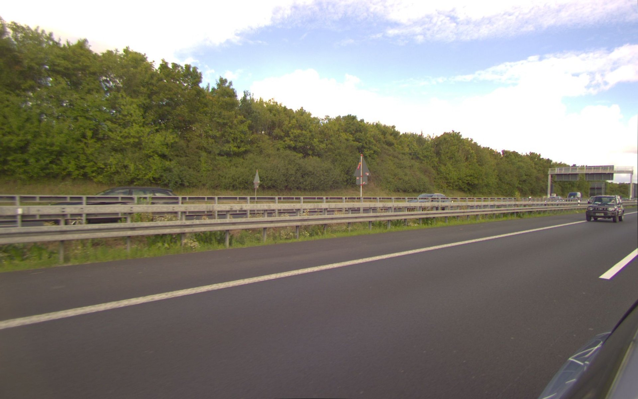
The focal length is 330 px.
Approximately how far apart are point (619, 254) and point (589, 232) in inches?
248

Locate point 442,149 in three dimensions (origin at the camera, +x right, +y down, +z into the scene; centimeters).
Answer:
(2612, -907, 6725)

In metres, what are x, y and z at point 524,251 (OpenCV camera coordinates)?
(5.63, 1.44, 8.87)

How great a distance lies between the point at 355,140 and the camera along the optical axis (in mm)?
50157

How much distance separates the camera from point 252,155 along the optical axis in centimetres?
3478

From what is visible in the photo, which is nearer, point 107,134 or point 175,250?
point 175,250

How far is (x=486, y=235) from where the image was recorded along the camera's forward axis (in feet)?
40.7

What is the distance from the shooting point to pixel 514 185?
3032 inches

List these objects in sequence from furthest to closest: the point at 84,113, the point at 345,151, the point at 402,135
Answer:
the point at 402,135
the point at 345,151
the point at 84,113

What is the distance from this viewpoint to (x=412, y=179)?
52.0 m

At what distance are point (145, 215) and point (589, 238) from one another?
14997 millimetres

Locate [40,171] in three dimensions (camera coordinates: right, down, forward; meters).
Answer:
(-19.26, -1.65, 23.20)

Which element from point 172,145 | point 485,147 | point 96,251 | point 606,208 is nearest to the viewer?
point 96,251

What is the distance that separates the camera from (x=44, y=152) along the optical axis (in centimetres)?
2321

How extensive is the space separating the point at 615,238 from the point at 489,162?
6963 centimetres

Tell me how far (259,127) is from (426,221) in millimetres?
25752

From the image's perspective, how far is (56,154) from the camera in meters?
24.9

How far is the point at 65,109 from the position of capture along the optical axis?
2629 cm

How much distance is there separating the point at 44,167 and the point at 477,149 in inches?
3062

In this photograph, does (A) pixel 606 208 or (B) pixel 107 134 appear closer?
(A) pixel 606 208

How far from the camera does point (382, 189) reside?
159 ft

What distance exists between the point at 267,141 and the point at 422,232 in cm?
2844

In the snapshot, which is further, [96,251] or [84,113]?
[84,113]
